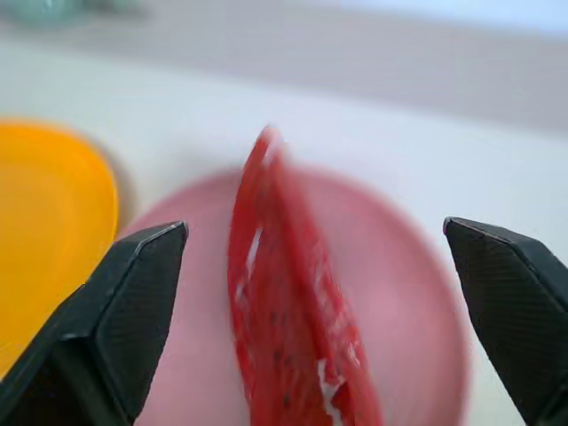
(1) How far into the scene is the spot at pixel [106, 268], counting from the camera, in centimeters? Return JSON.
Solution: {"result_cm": 6.8}
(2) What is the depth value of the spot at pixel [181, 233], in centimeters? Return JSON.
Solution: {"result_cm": 9.6}
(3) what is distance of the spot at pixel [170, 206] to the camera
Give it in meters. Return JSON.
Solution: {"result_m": 0.231}
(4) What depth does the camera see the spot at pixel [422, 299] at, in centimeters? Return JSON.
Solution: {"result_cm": 20.6}
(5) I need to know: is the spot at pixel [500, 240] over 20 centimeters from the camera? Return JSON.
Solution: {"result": false}
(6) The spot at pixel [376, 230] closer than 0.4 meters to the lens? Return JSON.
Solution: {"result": true}
